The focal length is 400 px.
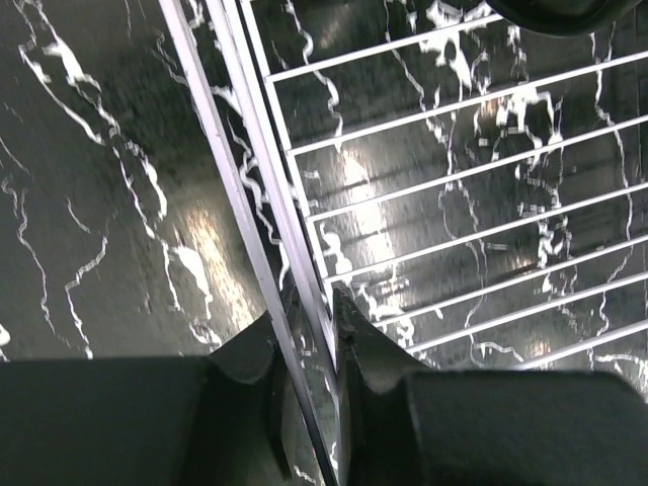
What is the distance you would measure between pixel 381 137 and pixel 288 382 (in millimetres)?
129

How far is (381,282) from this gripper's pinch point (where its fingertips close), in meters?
0.07

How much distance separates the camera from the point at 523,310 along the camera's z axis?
0.759ft

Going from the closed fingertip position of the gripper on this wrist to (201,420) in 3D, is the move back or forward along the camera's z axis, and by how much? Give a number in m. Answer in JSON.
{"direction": "back", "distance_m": 0.107}

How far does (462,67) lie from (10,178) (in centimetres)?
21.0

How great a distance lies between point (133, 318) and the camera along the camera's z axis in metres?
0.20

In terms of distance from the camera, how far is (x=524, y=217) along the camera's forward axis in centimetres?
21.4

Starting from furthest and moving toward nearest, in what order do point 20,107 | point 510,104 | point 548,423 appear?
point 510,104, point 20,107, point 548,423

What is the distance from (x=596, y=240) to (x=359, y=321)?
190 millimetres

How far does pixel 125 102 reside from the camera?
0.17 metres

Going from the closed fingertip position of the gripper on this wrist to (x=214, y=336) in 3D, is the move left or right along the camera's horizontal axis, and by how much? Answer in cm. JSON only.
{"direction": "left", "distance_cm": 5.6}

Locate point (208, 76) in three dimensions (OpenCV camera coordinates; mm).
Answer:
(-51, -74, 170)

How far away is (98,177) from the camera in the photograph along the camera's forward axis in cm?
17.5

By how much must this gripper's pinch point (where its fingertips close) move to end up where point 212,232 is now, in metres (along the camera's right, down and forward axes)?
(-0.053, -0.026, 0.041)

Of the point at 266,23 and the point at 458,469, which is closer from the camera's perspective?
the point at 458,469

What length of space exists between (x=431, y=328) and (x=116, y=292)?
0.549ft

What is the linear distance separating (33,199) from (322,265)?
0.14 meters

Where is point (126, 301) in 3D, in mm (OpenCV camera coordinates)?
(-98, 27, 193)

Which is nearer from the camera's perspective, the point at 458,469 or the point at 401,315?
the point at 458,469

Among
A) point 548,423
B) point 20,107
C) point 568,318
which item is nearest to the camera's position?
point 548,423

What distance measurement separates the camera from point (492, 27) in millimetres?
183

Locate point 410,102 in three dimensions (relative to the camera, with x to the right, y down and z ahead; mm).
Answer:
(40, -68, 187)

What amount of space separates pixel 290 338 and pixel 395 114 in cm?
13.0

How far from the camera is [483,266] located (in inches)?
8.60

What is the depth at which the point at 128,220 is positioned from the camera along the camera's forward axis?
7.17 inches

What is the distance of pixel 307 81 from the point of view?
17.7 cm

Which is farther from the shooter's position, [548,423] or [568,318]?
[568,318]
